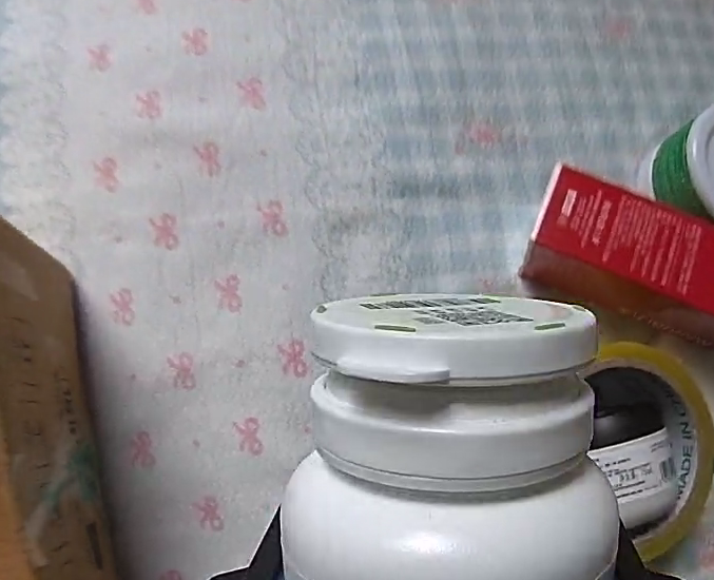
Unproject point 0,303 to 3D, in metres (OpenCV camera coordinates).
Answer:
(-0.111, 0.001, 0.181)

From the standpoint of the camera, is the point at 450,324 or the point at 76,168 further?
the point at 76,168

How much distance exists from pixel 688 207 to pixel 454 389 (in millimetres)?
228

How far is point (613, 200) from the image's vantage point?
0.256 metres

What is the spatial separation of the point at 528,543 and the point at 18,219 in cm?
27.0

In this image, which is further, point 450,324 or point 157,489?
point 157,489

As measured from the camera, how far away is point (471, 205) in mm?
289

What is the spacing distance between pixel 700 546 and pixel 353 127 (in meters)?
0.260

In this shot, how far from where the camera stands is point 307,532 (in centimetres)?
8.6

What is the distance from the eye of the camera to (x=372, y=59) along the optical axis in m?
0.299

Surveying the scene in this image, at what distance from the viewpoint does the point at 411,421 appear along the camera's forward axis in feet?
0.267

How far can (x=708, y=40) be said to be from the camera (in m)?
0.326

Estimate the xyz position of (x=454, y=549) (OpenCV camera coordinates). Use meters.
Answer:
(0.012, 0.032, 0.076)

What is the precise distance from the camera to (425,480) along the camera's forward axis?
0.263 ft

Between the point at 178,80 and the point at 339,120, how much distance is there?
3.11 inches

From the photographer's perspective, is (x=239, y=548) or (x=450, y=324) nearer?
(x=450, y=324)

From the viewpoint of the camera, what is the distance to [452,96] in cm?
29.9
